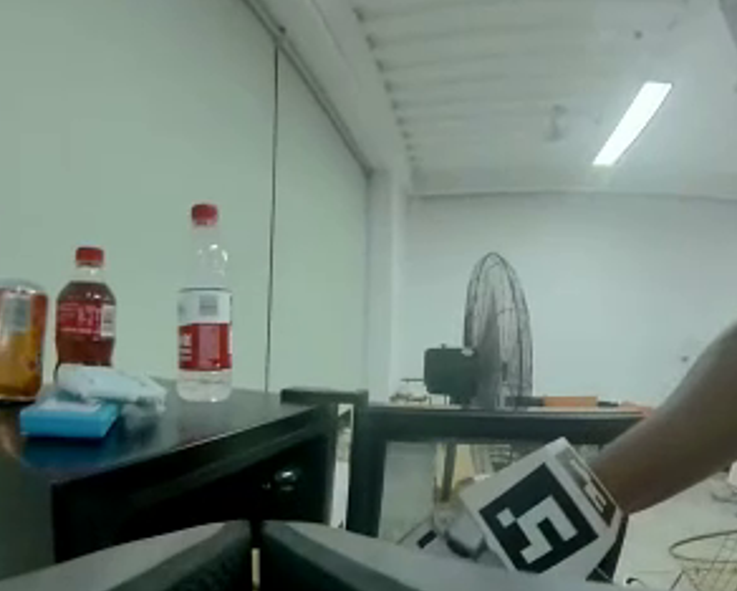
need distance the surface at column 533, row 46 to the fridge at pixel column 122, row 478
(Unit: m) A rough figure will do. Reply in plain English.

From the surface at column 533, row 46 to the fridge at pixel column 122, row 478 it is 2.54 m.

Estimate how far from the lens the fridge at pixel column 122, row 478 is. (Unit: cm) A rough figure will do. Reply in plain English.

Along the camera's viewing axis, the fridge at pixel column 122, row 478 is 15 cm out.

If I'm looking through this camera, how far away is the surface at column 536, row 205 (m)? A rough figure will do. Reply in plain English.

Measured from the camera, the surface at column 536, row 205 is 3.40 m away.

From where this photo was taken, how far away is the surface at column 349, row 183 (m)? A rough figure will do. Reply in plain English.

The surface at column 349, row 183 appears at a camera distance of 2.49 m.

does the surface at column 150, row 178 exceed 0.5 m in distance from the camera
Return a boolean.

True

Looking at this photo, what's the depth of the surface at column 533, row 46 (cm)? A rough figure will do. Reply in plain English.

In this image, the depth of the surface at column 533, row 46 is roughly 195 cm.

